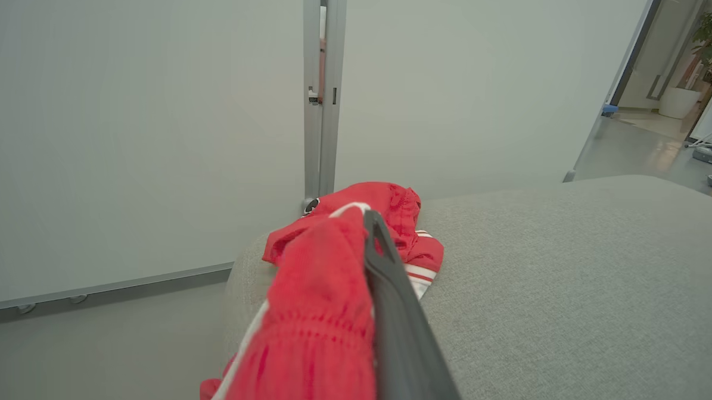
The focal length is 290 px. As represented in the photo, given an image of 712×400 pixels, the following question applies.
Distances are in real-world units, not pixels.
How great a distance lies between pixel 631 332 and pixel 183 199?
0.730m

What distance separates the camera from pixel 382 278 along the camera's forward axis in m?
0.074

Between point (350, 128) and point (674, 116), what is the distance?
4.342m

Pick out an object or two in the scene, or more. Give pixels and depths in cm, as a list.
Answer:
- waistband [310,333]: 6.1 cm

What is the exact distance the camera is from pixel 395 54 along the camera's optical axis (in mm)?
615

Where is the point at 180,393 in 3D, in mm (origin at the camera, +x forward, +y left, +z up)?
(519, 319, -354)

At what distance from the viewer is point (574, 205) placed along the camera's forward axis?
0.514 metres

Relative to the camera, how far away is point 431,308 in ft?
0.975

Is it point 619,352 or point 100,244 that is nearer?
point 619,352

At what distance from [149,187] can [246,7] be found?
0.391 metres

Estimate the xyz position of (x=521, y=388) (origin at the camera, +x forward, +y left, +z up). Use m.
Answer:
(0.234, -0.133, -0.152)

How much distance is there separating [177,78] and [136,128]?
0.395 feet

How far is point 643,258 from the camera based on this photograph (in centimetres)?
39.0

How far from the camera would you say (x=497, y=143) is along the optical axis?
85.2 centimetres

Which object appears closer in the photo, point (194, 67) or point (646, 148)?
point (194, 67)

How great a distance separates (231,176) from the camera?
0.623 meters

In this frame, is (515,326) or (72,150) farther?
(72,150)

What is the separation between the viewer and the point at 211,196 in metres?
0.628
